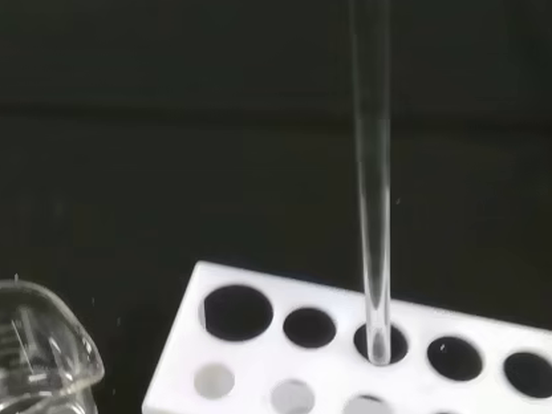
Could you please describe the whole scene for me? A white rack with round holes sits on a dark surface, and a clear, slender tube stands upright at one of its holes. Part of a clear glass vessel is visible at the lower left.
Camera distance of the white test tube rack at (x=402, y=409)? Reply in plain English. 11.9 inches.
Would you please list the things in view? White rack, clear tube, clear glass vessel, dark surface
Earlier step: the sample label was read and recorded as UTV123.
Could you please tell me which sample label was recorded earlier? UTV123
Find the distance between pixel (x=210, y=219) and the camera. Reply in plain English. I'd say 18.8 inches.
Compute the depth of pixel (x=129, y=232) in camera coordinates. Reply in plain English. I'd say 18.5 inches.
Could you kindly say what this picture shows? The picture shows a clear tube at a hole in a white rack, with part of a glass vessel nearby on a dark surface.
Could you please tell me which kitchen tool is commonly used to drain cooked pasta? A colander
